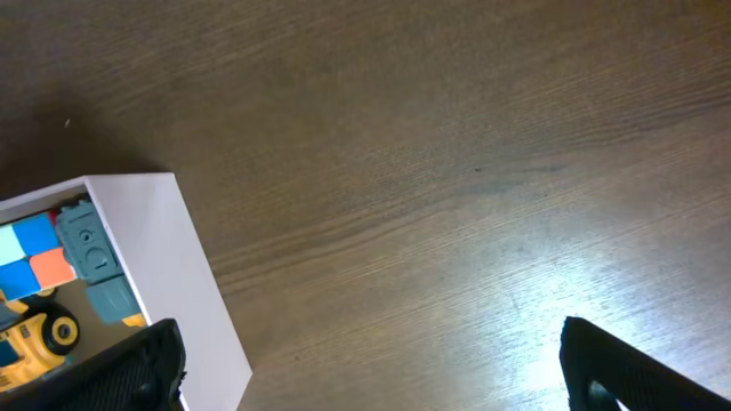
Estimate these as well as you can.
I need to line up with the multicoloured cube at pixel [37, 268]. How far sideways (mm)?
225 millimeters left
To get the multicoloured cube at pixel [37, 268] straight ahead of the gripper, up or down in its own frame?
down
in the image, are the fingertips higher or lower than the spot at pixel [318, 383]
higher
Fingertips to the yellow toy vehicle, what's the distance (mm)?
303 millimeters
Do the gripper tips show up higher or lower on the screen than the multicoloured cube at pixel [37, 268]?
lower
